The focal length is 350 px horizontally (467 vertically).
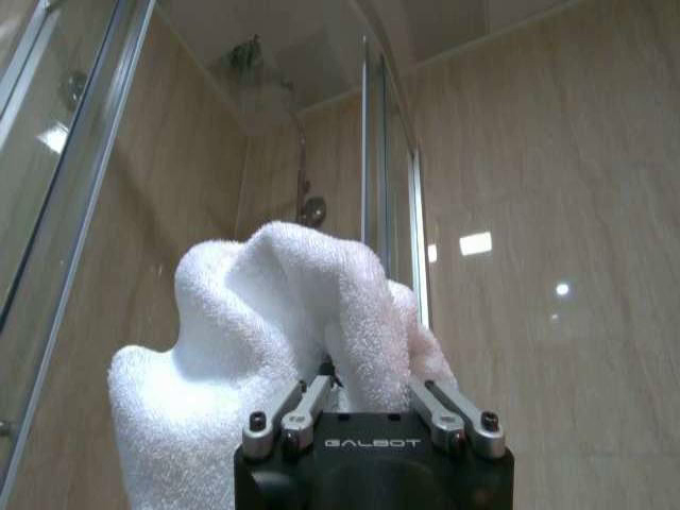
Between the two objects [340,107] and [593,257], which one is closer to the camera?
[593,257]

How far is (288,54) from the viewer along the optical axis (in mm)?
1075

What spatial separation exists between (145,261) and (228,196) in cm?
36.1

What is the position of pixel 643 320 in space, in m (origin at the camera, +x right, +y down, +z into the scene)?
(0.590, 0.087, 0.677)

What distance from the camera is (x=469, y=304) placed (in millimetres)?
822

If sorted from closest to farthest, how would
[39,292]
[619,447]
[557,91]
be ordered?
1. [39,292]
2. [619,447]
3. [557,91]

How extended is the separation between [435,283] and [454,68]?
1.740 ft

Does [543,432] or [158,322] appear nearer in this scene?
[543,432]

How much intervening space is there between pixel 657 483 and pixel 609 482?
0.223ft

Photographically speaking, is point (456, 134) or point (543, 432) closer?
point (543, 432)

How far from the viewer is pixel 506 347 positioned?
760 millimetres

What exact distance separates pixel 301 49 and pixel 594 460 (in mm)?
1061

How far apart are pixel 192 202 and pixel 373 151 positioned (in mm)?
610

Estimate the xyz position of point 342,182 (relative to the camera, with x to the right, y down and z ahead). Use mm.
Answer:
(-3, -185, 1077)

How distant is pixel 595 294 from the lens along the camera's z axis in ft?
2.373

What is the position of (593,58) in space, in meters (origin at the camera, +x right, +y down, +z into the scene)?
(0.643, -0.391, 0.884)

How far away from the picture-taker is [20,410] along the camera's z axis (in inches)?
14.81

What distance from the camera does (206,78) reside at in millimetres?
1133

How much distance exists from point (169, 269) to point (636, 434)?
109.7 cm

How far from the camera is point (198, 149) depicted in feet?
3.571

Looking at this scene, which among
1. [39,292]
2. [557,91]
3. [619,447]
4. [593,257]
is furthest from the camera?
[557,91]

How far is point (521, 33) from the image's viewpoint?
99.8 cm

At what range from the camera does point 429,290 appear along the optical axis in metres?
0.864
